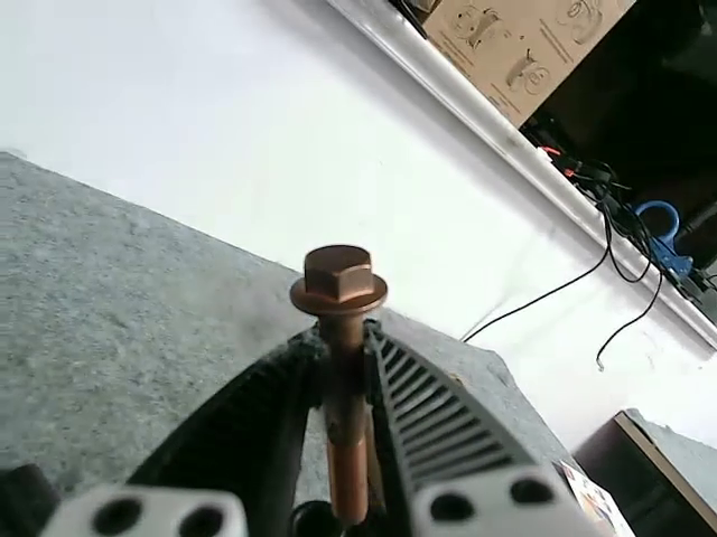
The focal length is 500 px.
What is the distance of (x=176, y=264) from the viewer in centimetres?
41.3

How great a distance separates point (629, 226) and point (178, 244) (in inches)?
23.32

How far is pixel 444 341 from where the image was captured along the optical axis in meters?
0.69

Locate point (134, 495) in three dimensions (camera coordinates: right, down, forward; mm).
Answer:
(-33, 34, 75)

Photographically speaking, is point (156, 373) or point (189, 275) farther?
point (189, 275)

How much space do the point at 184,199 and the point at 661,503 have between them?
110.6 cm

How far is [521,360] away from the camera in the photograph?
2.690 feet

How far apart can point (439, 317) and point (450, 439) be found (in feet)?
2.02

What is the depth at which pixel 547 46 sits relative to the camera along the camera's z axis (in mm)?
539

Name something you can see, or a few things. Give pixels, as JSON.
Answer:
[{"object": "copper bolt", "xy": [340, 292]}]

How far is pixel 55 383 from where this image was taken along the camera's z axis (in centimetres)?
25.5

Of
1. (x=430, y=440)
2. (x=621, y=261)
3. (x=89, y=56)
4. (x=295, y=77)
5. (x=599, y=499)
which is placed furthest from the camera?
(x=621, y=261)

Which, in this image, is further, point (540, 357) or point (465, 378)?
point (540, 357)

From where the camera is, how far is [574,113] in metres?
0.69

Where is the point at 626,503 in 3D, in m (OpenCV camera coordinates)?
(0.596, 0.521, 1.121)

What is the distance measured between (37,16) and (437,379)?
387mm

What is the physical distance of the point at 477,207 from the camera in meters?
0.60

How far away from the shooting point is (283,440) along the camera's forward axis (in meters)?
0.09
